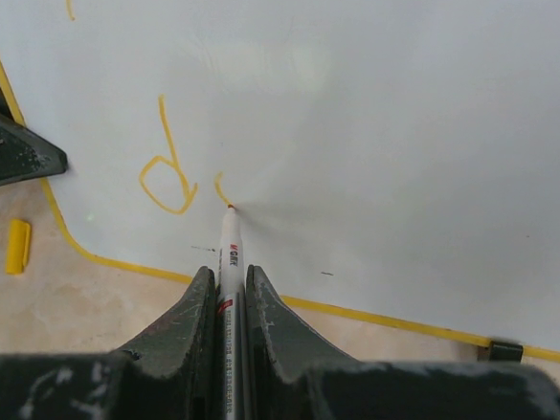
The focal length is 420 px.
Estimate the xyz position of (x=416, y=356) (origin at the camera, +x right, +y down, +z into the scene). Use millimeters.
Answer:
(77, 83, 240)

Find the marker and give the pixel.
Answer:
(230, 258)

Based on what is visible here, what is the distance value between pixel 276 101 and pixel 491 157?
0.272 ft

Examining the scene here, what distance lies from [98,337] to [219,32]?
21.5cm

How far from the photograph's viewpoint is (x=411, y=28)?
14.1cm

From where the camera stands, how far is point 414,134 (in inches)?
6.29

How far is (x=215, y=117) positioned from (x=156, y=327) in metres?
0.113

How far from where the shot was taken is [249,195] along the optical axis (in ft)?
0.655

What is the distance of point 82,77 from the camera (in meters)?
0.190

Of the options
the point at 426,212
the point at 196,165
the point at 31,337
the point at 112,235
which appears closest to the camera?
the point at 426,212

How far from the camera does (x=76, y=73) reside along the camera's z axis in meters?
0.189

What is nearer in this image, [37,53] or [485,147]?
[485,147]

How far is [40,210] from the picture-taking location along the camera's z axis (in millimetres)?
309

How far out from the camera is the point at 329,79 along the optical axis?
0.518ft

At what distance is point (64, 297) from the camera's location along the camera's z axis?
28.3cm

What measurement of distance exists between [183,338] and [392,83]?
4.56 inches

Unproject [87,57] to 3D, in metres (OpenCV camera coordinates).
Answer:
(-0.088, -0.070, 0.183)

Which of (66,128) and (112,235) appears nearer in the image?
(66,128)
